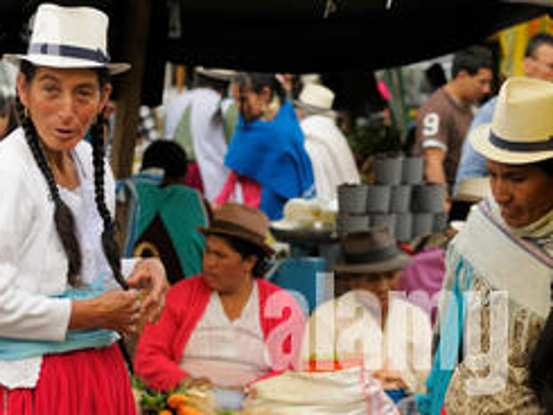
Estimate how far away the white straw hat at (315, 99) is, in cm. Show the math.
Opposite edges: (297, 97), (335, 97)
Physical size ≈ 30.3 cm
Size in the image = 335 - 297 = 38 px
Focal length ≈ 1460 px
Distance from the camera = focal length · physical size / size in the image = 1460 · 30.3 / 38 = 1164.2 cm
